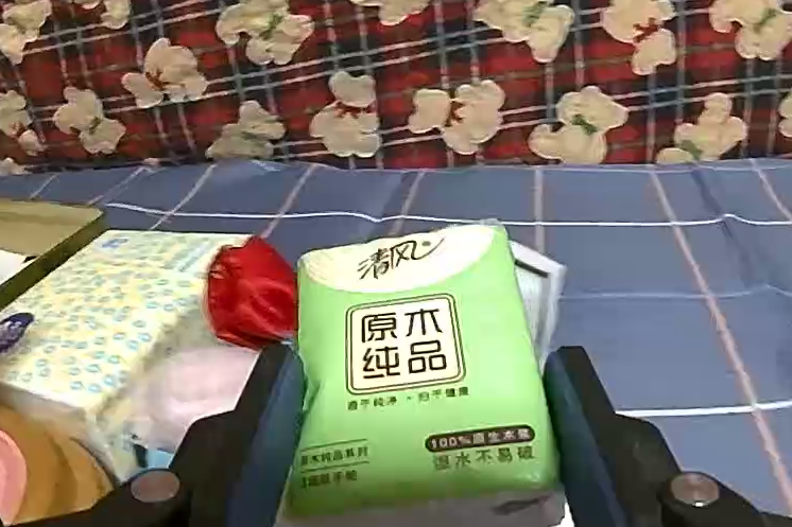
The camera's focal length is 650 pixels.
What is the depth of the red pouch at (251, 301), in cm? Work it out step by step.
Actual size ≈ 3.5 cm
Endpoints: (251, 236), (251, 348)
Apparent size = 348 - 236 = 112 px
Distance = focal length * actual size / apparent size = 650 * 3.5 / 112 = 20.3 cm
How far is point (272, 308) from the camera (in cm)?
19.0
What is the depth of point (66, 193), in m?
0.517
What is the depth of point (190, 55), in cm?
50.2
